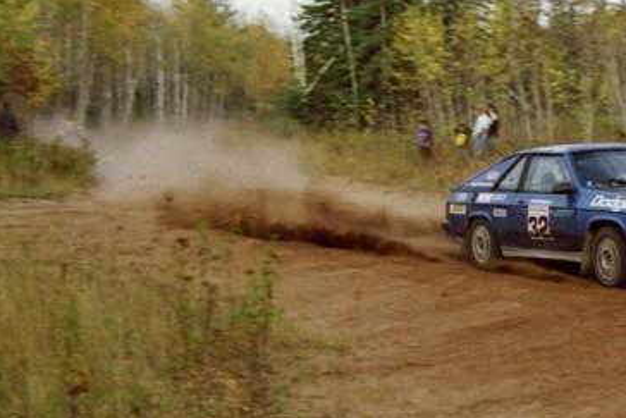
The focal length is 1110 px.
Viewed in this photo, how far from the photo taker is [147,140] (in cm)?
5729

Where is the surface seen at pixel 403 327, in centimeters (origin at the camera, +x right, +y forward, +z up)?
(95, 1164, -124)

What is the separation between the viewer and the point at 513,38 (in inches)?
1566

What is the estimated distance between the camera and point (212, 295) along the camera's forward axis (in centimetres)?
996

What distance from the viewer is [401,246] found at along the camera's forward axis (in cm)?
1761

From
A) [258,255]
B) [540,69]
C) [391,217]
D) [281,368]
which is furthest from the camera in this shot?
[540,69]

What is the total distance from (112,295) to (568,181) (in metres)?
5.84

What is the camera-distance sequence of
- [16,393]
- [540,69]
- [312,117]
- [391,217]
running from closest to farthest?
[16,393] → [391,217] → [540,69] → [312,117]

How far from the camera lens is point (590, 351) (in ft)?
32.0

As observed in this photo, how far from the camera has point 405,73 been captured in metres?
46.8

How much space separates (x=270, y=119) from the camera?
2236 inches

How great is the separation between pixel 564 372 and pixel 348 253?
8.19 meters

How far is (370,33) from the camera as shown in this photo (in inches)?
1977

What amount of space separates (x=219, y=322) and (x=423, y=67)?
31976 millimetres

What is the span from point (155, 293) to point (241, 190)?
14.7 metres

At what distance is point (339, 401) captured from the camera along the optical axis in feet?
29.2

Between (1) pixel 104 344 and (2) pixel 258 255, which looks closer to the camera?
(1) pixel 104 344

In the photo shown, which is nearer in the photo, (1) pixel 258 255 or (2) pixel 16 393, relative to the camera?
(2) pixel 16 393

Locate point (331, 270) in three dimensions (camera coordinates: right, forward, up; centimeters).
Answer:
(26, 1545, -85)

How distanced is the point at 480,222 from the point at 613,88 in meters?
20.5

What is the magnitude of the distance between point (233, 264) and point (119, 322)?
6.08 meters

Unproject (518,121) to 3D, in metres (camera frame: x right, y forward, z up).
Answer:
(8.35, 44.49, 3.56)
